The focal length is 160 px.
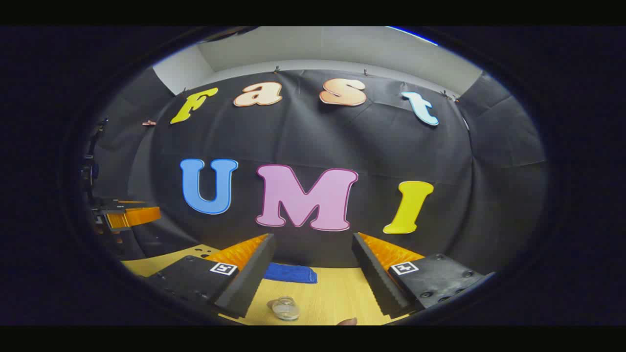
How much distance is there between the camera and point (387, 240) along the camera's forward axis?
63.9 cm

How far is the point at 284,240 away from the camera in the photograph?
0.641 meters

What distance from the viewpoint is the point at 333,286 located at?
1.889 feet

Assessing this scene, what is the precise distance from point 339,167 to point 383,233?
16.06 inches

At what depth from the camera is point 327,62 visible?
679 millimetres

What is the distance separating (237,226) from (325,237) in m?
0.419

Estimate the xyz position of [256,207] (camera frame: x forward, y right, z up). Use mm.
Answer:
(658, -259, -139)

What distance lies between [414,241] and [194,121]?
129.9cm

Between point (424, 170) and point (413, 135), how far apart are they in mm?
204

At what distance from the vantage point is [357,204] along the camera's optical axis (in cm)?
63.8

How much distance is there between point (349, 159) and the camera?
0.638 m

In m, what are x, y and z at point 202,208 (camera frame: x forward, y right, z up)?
(0.572, -0.512, -0.149)

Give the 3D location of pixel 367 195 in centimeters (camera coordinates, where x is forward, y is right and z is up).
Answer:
(63.8, 23.0, -7.5)

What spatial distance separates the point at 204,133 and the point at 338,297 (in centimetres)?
102.2

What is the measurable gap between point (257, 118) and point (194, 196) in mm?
512

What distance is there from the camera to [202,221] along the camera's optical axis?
22.95 inches

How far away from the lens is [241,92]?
24.37 inches

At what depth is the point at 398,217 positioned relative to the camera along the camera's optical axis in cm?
63.4
